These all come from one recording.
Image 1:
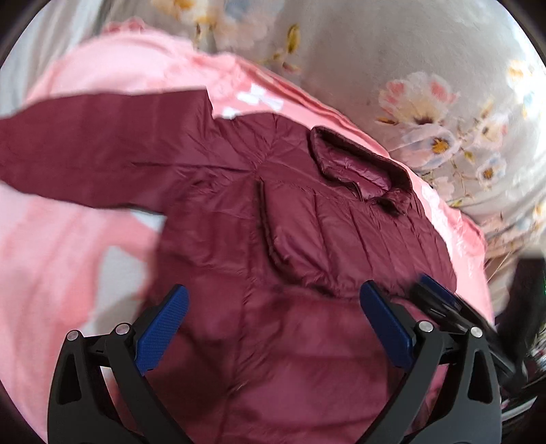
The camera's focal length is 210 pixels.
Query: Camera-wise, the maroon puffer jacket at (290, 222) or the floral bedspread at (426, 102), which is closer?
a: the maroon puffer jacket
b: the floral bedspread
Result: a
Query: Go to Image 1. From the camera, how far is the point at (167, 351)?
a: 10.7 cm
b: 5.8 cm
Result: a
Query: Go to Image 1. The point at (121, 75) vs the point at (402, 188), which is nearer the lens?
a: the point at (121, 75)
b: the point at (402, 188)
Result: a
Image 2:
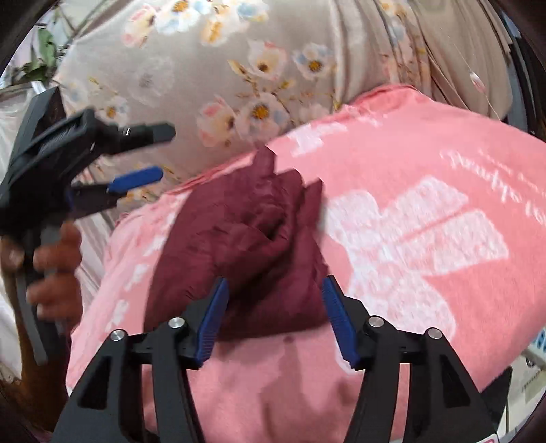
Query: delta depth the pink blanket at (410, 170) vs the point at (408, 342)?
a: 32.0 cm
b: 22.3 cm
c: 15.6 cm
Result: b
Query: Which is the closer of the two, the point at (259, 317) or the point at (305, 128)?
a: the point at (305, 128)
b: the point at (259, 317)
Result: b
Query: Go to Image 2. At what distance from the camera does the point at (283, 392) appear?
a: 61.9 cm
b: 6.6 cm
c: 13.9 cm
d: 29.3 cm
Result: c
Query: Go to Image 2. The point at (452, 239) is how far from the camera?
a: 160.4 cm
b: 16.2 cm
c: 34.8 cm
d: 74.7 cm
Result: b
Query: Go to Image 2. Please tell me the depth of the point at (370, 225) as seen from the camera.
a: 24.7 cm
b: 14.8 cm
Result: a
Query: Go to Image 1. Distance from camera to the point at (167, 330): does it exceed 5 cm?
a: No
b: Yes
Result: b
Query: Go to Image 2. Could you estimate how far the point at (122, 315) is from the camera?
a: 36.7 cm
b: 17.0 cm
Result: a
